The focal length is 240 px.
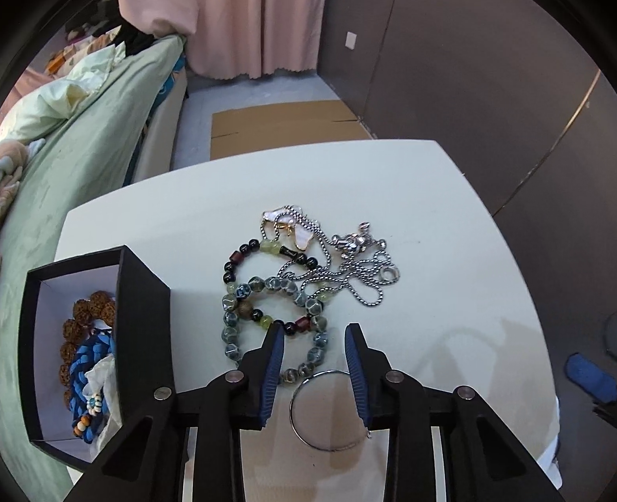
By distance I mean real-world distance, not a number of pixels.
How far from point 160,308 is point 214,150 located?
0.895 meters

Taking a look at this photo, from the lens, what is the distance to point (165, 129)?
624 mm

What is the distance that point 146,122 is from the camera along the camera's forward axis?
50.3cm

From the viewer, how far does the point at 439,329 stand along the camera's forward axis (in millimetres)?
139

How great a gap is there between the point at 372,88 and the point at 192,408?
109.7cm

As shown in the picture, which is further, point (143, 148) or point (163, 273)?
point (143, 148)

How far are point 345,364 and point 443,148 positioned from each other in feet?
2.290

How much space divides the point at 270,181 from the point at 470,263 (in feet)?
0.574

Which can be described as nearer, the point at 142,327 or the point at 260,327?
the point at 142,327

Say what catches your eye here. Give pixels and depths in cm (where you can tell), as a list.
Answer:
- black open box (141, 293): 9.9 cm
- grey-green bead bracelet (231, 332)
- thin silver bangle (330, 411)
- white table (448, 214): 18.6 cm
- tangled silver chain necklace (350, 269)
- dark panelled wall (487, 92)

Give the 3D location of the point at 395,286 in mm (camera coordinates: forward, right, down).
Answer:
(152, 58, 23)

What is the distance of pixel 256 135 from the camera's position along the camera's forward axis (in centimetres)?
89.7

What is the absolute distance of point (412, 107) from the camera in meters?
0.651

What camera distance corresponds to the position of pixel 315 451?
10.0 cm

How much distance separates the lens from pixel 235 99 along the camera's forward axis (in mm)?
1069

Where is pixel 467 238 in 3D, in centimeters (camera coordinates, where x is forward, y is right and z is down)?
(17.5, 13.6, -1.3)

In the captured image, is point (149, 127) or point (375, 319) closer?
point (375, 319)

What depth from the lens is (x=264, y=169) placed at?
19.5cm
